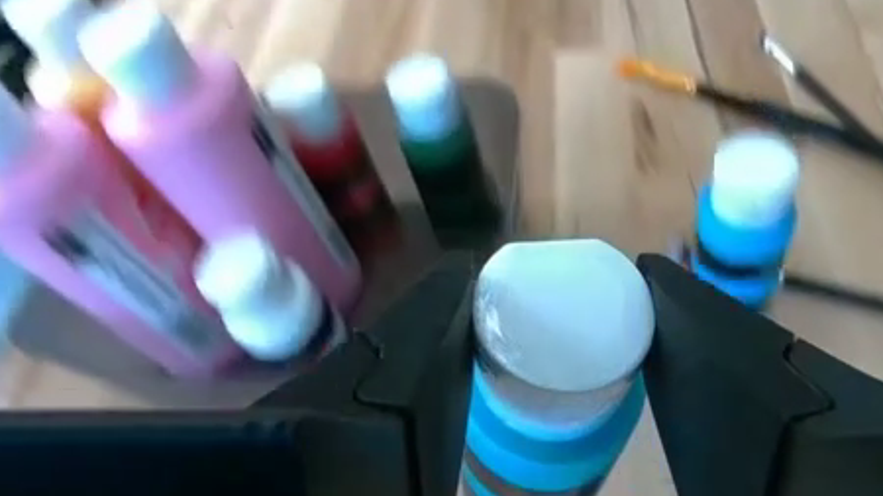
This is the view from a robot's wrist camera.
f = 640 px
What width must the gripper clear to close on the white cap at (134, 49)?
A) 0.04 metres
B) 0.06 metres
C) 0.09 metres
Answer:
A) 0.04 metres
What distance separates the white cap at (134, 49) from the camera?
A) 0.11 metres
B) 0.20 metres
Answer:
B) 0.20 metres
